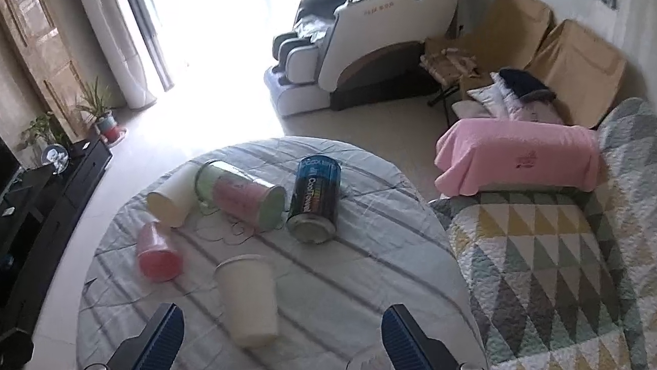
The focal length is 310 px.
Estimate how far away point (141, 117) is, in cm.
234.4
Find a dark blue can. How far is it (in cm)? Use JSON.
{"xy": [313, 208], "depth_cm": 38.3}
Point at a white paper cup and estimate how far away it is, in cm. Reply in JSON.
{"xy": [245, 282], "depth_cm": 33.2}
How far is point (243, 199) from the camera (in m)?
0.414
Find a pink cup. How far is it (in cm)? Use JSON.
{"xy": [158, 259], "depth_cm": 39.6}
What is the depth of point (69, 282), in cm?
137.5
